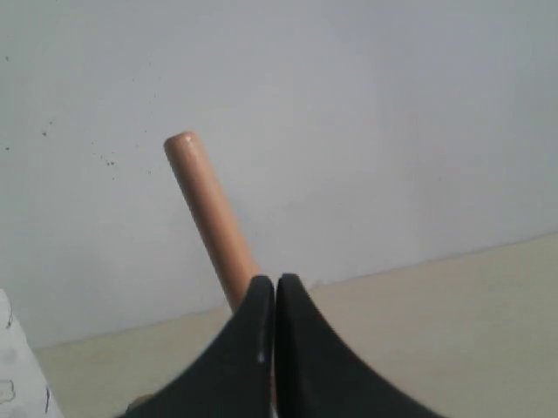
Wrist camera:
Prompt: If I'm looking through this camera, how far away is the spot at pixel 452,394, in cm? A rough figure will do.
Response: 41

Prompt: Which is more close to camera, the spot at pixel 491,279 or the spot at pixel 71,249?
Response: spot at pixel 491,279

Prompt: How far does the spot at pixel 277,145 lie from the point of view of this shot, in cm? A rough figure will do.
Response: 68

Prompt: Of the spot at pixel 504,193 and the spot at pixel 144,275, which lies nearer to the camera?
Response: spot at pixel 504,193

